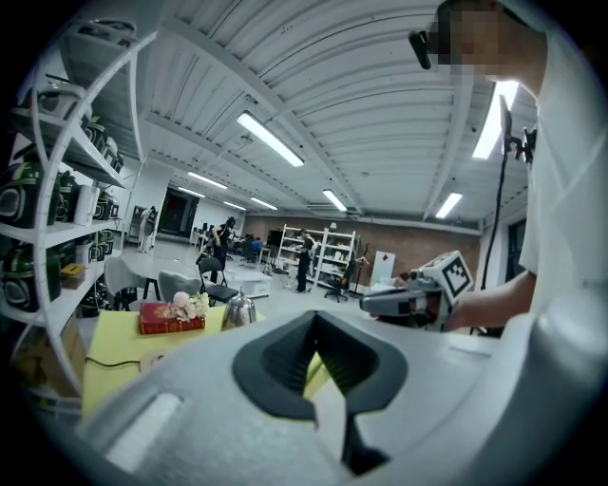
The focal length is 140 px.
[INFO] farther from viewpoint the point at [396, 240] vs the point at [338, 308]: point at [396, 240]
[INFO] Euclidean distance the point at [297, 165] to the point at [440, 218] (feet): 13.6
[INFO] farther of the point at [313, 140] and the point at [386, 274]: point at [386, 274]
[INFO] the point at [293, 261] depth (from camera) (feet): 16.1
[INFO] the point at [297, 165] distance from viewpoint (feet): 7.3
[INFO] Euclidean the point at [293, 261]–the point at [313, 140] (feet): 12.4
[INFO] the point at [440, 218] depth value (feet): 10.8
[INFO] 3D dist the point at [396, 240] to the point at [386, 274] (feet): 3.8
